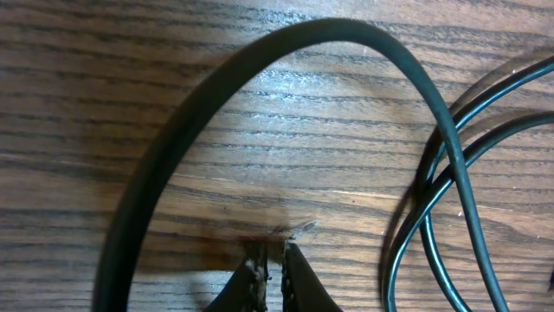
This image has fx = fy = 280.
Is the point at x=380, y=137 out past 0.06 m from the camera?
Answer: yes
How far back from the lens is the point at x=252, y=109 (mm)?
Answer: 83 mm
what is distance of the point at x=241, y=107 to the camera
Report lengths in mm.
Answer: 83 mm
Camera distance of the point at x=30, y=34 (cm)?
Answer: 6.5 cm
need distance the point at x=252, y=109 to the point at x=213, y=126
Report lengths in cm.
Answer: 1.2 cm
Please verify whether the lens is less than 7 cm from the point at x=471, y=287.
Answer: no
